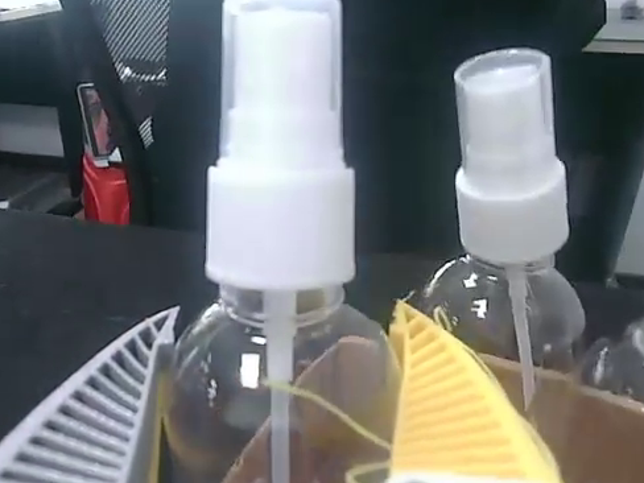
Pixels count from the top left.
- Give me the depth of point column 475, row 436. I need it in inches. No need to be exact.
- 3 inches
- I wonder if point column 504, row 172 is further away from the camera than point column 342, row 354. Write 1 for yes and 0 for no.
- 1
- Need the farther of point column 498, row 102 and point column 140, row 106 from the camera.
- Point column 140, row 106
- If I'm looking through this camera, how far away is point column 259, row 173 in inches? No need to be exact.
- 4 inches
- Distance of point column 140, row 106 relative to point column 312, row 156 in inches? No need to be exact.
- 21 inches
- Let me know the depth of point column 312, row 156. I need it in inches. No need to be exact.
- 4 inches
